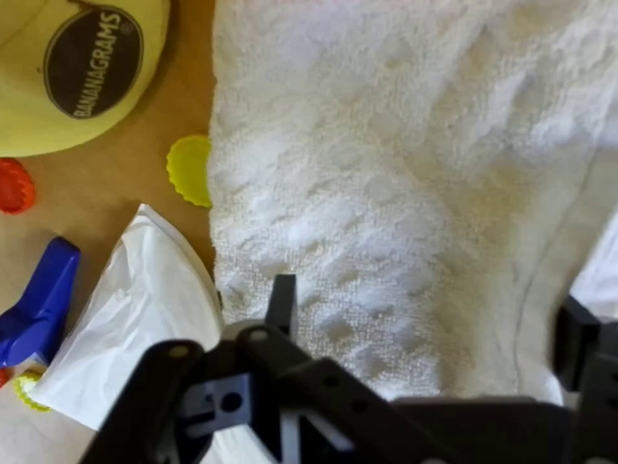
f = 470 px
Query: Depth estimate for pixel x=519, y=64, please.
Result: 135 mm
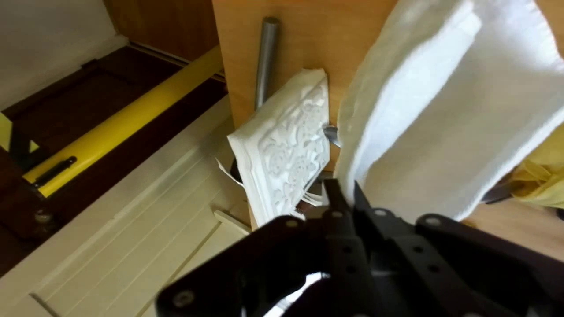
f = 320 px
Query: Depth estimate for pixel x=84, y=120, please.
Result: 1524 mm
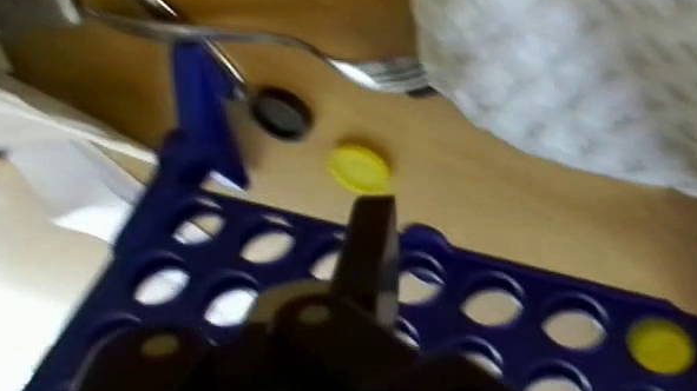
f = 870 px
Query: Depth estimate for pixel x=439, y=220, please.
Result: 454 mm
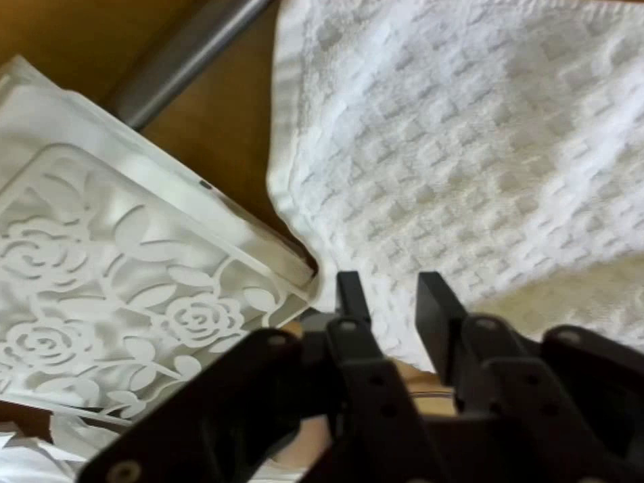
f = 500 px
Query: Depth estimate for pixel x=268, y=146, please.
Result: 255 mm
